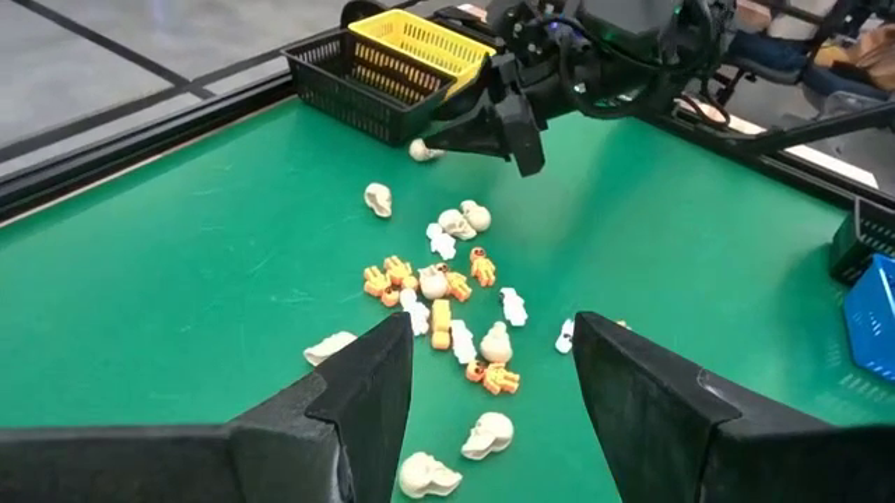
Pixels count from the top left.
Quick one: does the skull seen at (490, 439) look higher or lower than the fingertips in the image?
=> Lower.
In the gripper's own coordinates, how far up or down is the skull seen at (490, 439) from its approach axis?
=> 135 millimeters down.
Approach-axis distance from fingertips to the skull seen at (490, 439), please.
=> Approximately 115 millimeters.
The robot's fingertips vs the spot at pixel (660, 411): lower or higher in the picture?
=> Higher.
